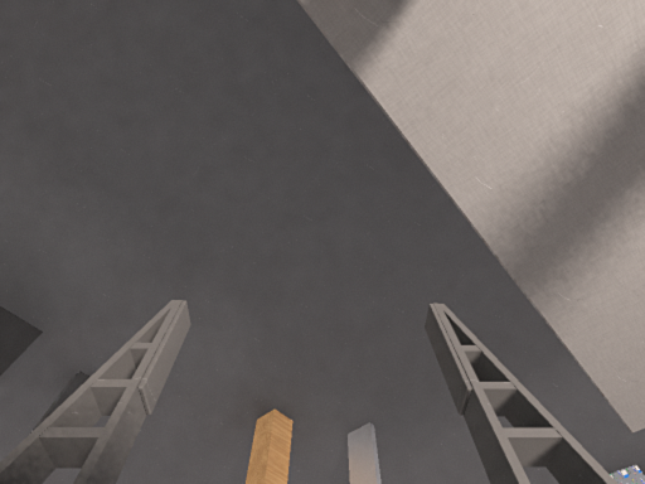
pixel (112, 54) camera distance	96.6 cm
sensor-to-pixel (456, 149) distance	33.6 cm
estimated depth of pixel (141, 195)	116.3 cm
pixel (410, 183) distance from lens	113.4 cm
